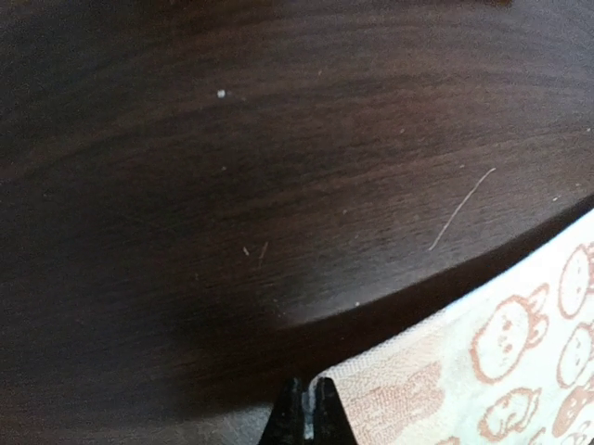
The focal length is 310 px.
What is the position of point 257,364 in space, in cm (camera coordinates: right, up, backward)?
(-1.7, -4.8, -10.5)

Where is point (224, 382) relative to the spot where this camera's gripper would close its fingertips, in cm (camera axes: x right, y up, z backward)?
(-3.0, -0.2, -0.9)

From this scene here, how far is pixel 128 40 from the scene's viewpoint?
3.58 inches

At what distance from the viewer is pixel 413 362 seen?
0.374ft

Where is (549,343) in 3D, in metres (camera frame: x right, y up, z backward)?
(0.144, -0.066, -0.137)

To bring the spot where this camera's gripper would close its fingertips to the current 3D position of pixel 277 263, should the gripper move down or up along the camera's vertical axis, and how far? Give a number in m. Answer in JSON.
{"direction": "up", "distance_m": 0.042}

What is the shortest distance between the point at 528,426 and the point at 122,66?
0.280 meters

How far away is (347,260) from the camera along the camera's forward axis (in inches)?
4.39

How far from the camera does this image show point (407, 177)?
11.7 cm

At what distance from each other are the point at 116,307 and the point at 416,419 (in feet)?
0.424

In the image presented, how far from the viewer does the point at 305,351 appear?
0.109m

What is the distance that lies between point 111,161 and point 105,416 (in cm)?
9.8

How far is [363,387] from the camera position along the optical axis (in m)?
0.109

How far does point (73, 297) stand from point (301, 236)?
86 millimetres

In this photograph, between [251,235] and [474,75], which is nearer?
[251,235]

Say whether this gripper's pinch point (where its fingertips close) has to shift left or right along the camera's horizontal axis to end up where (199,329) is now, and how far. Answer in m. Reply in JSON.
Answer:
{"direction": "left", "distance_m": 0.038}

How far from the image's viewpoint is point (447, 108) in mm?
121

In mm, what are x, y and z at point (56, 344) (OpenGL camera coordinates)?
(-94, -42, -87)

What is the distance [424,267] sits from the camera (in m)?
0.119

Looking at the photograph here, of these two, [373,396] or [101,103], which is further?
[373,396]

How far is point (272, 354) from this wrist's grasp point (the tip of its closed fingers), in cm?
2.0

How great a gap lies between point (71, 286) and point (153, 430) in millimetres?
63

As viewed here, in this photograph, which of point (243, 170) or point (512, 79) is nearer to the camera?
point (243, 170)

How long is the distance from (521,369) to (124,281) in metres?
0.191

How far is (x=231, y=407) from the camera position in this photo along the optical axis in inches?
4.05
